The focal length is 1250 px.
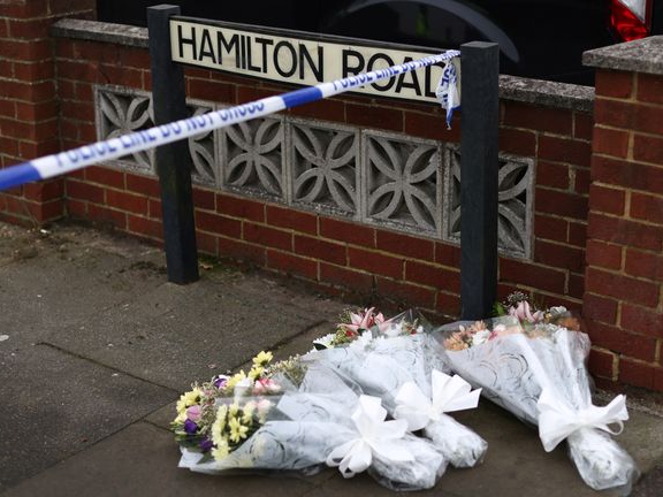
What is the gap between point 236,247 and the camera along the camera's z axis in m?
5.72

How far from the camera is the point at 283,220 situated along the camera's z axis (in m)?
5.47

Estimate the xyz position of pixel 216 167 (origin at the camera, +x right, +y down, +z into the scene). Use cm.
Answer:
(-52, -37, 568)

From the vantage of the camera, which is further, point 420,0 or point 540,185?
point 420,0

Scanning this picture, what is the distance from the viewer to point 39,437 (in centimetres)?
425

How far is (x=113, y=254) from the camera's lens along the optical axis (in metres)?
5.97

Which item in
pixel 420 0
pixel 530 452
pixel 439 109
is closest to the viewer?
pixel 530 452

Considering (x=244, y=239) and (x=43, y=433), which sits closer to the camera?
(x=43, y=433)

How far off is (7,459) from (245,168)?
193cm

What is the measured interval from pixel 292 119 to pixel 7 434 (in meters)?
1.83

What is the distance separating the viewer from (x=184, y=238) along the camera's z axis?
5.46m

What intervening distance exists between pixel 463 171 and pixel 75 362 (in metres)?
1.66

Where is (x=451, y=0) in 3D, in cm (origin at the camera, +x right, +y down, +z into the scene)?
(54, -112, 562)

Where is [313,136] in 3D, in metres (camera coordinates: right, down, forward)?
(-0.07, -0.47, 5.25)

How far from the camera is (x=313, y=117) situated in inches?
206

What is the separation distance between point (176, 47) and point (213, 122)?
5.07ft

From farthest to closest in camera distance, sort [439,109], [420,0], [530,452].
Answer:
[420,0] → [439,109] → [530,452]

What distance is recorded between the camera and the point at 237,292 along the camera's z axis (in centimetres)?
544

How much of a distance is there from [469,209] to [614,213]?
57 centimetres

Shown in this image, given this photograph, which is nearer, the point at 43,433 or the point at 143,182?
the point at 43,433

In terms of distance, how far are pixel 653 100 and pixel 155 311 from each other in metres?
2.33

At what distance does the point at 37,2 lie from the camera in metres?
6.05

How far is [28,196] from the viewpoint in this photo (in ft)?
20.9
